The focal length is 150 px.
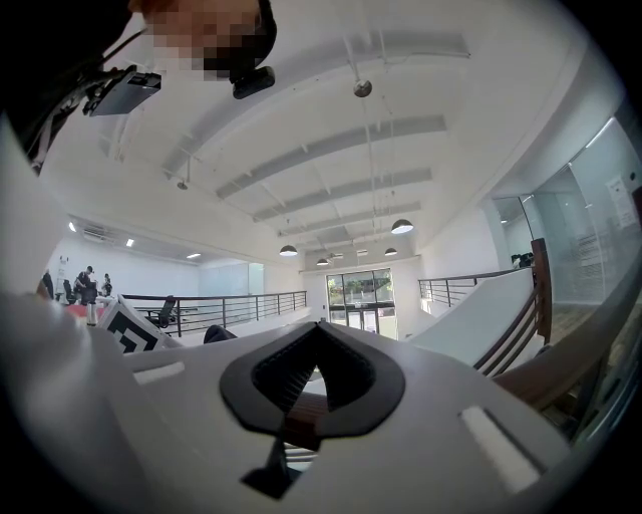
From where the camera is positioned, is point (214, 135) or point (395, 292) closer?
point (214, 135)

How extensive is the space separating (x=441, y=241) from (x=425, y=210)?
1.031m

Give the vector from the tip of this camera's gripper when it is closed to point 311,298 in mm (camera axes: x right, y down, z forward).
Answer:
(-418, 2014, 6615)

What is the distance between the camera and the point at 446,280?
10.112 feet

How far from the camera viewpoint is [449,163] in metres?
1.953

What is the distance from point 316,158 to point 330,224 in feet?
7.938

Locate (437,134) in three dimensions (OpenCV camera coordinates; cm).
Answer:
(194.3, -197.8, 176.4)

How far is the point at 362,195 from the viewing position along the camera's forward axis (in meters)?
3.518

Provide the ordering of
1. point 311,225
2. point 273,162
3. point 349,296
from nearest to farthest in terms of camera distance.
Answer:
1. point 273,162
2. point 311,225
3. point 349,296

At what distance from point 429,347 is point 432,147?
3110mm

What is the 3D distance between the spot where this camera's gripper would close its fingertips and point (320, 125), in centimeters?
260.6

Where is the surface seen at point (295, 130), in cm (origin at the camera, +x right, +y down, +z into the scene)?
(-38.0, -184.0, 190.0)

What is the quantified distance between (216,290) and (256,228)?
327.2cm

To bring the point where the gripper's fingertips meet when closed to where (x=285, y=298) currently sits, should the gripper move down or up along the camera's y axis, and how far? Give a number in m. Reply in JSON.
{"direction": "down", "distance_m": 1.685}

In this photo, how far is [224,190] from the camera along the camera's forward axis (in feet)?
9.728

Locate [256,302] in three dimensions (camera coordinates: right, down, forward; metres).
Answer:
(-1.842, 1.418, 4.046)

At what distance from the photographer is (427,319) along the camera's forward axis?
15.924ft

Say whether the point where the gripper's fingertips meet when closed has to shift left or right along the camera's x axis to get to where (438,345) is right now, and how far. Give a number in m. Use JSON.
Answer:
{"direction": "right", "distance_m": 1.019}

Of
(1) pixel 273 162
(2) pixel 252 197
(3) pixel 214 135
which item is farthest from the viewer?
(2) pixel 252 197

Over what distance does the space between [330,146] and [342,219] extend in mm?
2437

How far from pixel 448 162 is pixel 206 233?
5.012 m

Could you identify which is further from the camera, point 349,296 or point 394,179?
point 349,296

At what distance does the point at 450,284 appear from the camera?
2.924m

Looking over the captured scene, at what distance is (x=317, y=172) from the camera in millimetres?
2800

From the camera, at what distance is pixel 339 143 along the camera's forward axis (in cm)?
214.8

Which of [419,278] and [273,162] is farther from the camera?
[419,278]

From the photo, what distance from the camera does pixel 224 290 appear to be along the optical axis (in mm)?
5171
